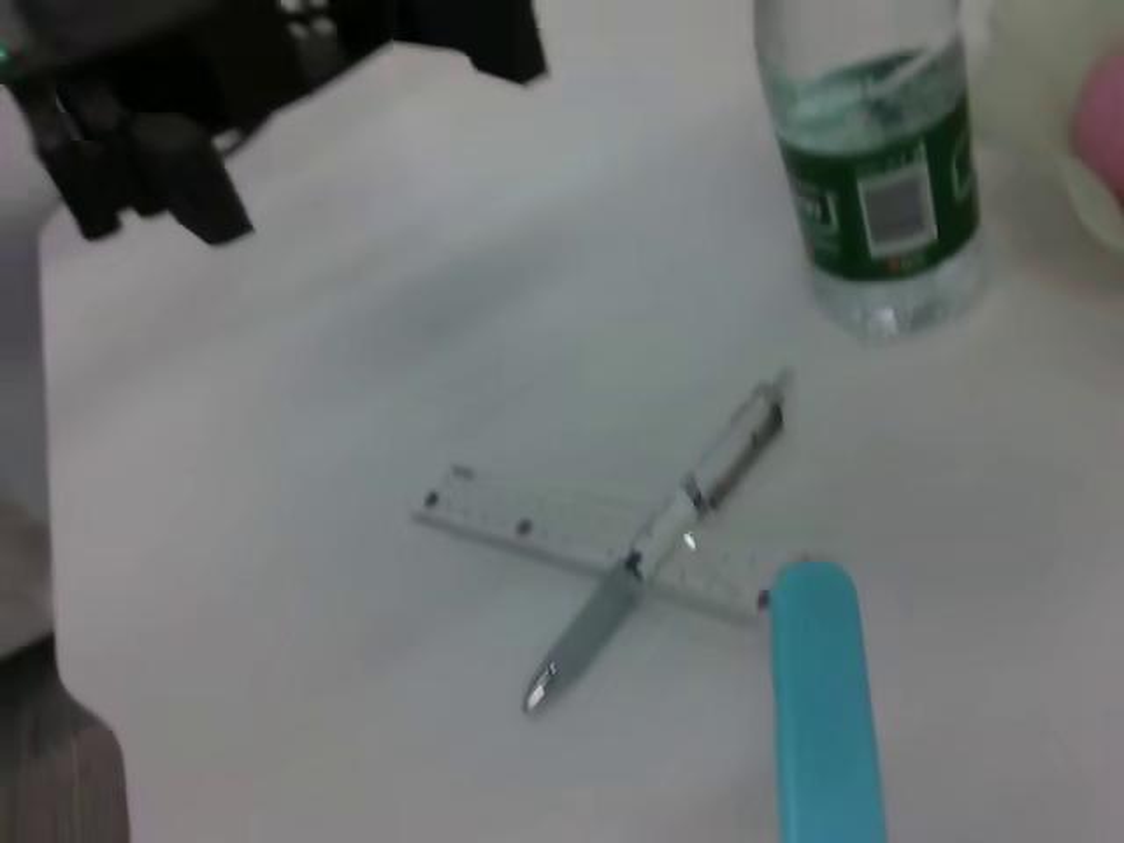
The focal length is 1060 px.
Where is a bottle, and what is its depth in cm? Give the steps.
Pixel: (864, 78)
Opposite edges: (787, 172), (971, 156)
Span in the image = sqrt((971 - 787)**2 + (172 - 156)**2) = 185 px
Actual span ~ 5.5 cm
Distance = focal length * actual span / span in the image = 1060 * 5.5 / 185 = 31.5 cm
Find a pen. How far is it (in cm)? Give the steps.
Pixel: (756, 425)
Opposite edges: (524, 708), (789, 383)
Span in the image = sqrt((789 - 524)**2 + (708 - 383)**2) = 419 px
Actual span ~ 14.7 cm
Distance = focal length * actual span / span in the image = 1060 * 14.7 / 419 = 37.2 cm
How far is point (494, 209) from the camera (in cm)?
51.6
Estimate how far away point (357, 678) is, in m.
0.362
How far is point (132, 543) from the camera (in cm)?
44.9
